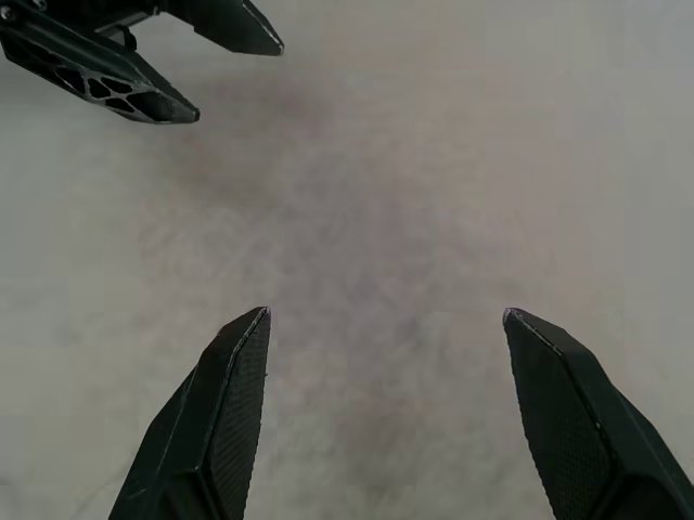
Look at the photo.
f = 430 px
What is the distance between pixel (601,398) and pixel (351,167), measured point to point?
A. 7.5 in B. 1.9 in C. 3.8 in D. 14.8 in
A. 7.5 in
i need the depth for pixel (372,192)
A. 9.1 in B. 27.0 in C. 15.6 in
A. 9.1 in
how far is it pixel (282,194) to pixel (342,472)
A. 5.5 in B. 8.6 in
A. 5.5 in
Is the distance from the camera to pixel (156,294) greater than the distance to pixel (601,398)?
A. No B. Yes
B. Yes
